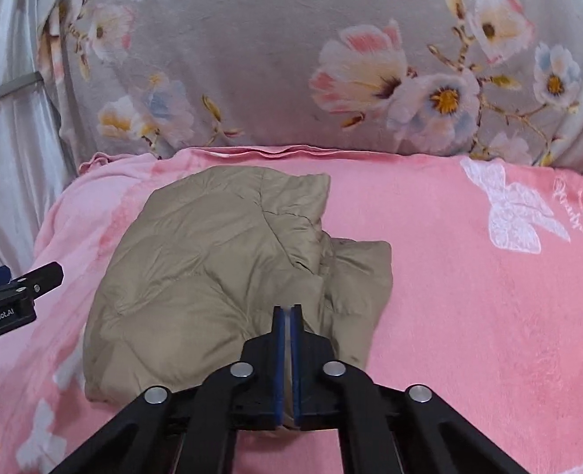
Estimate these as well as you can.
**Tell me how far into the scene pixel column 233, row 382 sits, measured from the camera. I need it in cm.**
6.8 centimetres

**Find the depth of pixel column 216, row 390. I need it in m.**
0.064 metres

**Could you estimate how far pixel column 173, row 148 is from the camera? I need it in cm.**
64.0 centimetres

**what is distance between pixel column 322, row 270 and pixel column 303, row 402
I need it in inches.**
7.5 inches

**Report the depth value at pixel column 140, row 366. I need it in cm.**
17.6 centimetres

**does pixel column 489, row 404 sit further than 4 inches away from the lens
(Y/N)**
Y

